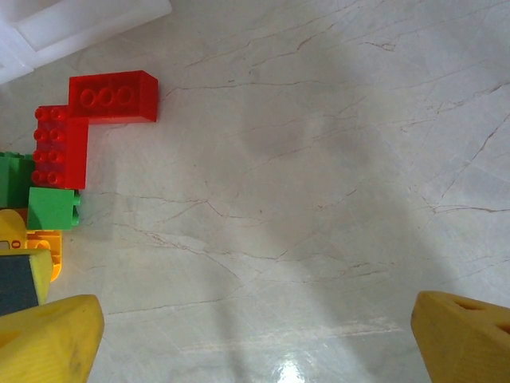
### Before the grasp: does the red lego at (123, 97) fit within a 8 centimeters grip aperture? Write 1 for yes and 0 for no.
1

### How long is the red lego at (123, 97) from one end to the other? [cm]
approximately 6.7 centimeters

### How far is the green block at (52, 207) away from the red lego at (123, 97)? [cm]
approximately 9.8 centimeters

